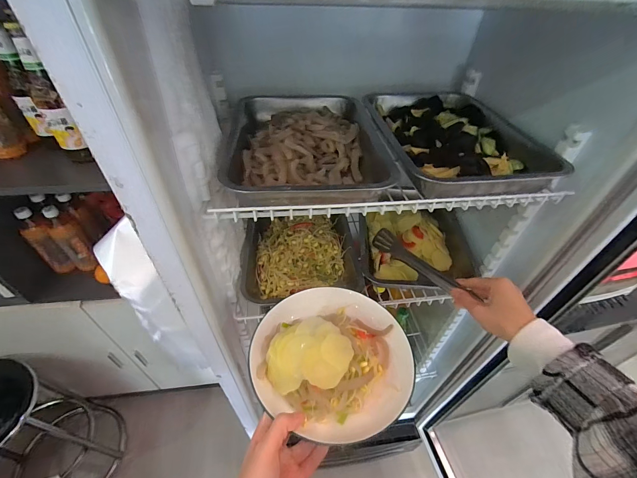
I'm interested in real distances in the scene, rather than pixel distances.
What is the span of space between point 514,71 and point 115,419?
1.69m

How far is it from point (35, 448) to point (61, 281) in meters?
0.84

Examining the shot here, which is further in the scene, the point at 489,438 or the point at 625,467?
the point at 489,438

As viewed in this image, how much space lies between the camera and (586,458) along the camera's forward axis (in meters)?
0.28

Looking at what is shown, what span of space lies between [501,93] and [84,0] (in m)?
0.58

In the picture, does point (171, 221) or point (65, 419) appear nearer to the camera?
point (171, 221)

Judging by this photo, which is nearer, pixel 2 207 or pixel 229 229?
pixel 229 229

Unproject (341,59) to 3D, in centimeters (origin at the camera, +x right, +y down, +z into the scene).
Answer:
(5.0, -39.0, 64.1)

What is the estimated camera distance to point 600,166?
0.38 meters

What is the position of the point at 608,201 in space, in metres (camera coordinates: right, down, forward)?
(0.368, -0.048, 0.374)

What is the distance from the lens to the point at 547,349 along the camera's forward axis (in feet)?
1.08

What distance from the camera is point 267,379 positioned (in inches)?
14.14

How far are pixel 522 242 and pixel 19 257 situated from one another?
1.19m

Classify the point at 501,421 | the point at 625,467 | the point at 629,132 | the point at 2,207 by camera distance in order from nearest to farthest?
the point at 625,467
the point at 629,132
the point at 2,207
the point at 501,421

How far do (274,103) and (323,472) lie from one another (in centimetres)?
131.3

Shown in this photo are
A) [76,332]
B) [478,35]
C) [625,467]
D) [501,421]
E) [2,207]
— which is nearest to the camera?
[625,467]

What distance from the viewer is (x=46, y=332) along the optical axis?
1045 mm

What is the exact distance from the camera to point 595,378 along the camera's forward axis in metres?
0.30

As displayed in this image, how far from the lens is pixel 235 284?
515mm

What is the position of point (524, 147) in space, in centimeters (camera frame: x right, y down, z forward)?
(31.2, -13.9, 44.8)

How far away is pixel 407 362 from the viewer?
0.38 metres

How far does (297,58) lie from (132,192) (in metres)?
0.49

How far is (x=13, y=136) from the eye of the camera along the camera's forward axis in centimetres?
65.6
